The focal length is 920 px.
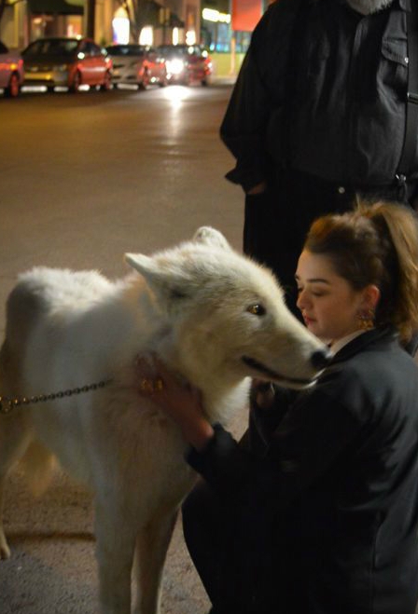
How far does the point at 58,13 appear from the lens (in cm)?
4568

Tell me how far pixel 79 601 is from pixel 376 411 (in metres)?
1.46

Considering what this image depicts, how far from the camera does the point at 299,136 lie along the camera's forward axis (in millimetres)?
3658

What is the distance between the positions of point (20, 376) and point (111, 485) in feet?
2.64

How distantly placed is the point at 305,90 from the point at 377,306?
1.17 meters

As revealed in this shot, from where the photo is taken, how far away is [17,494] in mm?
4220

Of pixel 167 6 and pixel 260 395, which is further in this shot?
pixel 167 6

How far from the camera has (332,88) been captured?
140 inches

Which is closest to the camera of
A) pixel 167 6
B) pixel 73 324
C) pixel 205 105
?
pixel 73 324

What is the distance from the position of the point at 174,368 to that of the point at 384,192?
144 centimetres

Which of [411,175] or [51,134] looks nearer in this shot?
[411,175]

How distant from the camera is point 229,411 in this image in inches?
108

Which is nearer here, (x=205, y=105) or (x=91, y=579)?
(x=91, y=579)

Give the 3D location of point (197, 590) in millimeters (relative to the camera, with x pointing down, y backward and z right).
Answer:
(1072, -3484, -44)

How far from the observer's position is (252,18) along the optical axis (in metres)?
64.5

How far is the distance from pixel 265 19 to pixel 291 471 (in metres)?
2.00

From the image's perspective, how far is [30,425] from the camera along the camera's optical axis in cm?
346

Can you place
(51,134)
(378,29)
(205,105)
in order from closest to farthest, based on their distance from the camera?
1. (378,29)
2. (51,134)
3. (205,105)

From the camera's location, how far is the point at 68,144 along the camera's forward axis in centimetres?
1680

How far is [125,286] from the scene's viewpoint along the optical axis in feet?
9.21

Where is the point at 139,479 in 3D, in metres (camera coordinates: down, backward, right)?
(0.50, -2.69, -0.20)

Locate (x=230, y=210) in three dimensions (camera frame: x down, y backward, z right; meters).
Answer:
(-1.15, -10.89, 0.26)

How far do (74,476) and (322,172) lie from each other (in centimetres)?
152
